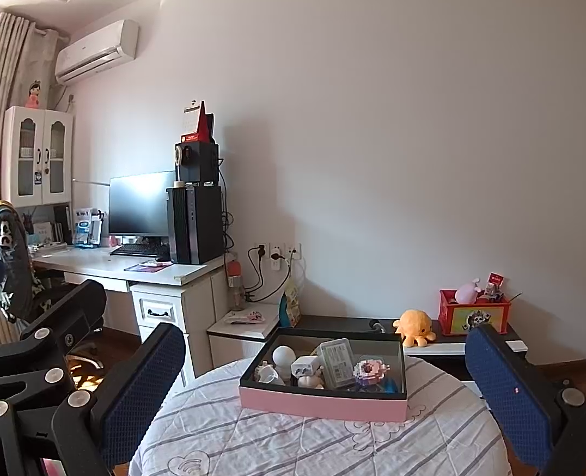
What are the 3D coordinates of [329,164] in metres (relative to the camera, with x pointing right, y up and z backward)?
(0.184, 0.375, -1.672)

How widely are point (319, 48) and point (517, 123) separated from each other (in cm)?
113.3

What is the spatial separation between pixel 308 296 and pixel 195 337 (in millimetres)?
644

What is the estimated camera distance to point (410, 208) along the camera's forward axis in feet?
5.22

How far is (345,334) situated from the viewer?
0.71 meters

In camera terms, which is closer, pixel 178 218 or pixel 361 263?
pixel 178 218

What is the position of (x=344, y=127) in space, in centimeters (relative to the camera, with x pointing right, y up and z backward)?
(25.6, 56.2, -163.2)

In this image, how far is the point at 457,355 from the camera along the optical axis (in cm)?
123.0

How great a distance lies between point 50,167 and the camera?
2.01 m

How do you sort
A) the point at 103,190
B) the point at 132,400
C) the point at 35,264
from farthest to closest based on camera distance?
1. the point at 103,190
2. the point at 35,264
3. the point at 132,400

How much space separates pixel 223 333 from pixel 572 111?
2192 millimetres

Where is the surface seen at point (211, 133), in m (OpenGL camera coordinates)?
(-0.434, 0.542, -1.667)

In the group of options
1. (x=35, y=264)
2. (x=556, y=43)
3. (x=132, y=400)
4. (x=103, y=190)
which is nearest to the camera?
(x=132, y=400)

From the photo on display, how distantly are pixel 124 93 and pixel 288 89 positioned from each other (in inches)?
48.27

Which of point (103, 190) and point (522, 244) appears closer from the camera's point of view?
point (522, 244)

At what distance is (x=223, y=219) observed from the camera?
6.058ft

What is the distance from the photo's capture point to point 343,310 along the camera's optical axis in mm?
1736

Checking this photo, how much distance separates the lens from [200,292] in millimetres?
1499

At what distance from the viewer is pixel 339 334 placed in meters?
0.72

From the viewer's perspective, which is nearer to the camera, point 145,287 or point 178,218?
point 145,287

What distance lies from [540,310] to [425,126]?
119.7cm

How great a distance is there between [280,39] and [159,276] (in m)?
1.41

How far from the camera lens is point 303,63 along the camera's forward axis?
164.6 cm
